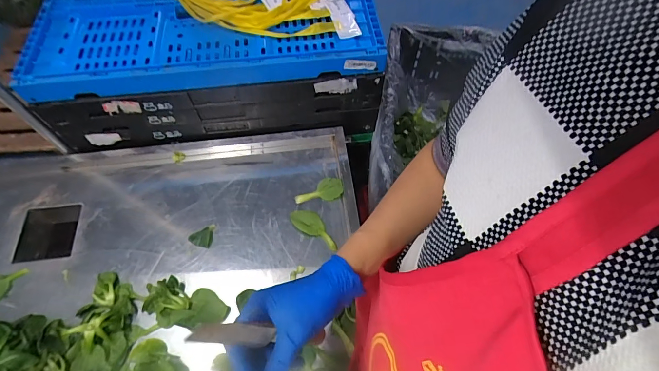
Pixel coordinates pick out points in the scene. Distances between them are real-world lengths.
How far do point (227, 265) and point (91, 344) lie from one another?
8.13 inches

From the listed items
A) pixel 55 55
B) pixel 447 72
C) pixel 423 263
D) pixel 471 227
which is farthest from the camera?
pixel 447 72

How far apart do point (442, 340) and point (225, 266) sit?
1.382ft

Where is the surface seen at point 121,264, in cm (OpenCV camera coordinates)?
(-34.3, 13.1, 56.5)

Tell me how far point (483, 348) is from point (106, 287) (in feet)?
1.825

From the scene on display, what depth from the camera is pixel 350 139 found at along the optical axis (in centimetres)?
72.4

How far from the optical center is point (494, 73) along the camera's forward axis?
225mm

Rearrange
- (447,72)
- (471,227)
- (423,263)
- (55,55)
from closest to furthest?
(471,227) → (423,263) → (55,55) → (447,72)

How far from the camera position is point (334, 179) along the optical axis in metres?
0.622

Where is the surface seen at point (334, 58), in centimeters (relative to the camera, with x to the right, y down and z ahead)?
(0.7, -19.9, 54.0)

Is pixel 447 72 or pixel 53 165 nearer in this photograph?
pixel 53 165

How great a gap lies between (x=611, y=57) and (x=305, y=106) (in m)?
0.493

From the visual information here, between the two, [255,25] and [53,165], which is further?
[53,165]

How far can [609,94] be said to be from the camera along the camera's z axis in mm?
166

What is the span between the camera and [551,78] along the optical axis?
19.2 cm

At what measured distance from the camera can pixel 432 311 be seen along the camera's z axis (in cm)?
24.0

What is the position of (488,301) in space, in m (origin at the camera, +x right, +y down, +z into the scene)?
(0.090, 0.066, 0.195)

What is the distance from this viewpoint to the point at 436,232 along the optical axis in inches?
9.91

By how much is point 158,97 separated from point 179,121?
2.44 inches

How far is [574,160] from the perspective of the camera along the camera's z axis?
17.4cm

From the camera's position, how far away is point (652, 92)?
6.04 inches

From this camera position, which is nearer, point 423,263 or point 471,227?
point 471,227

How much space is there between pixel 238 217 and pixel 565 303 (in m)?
0.518
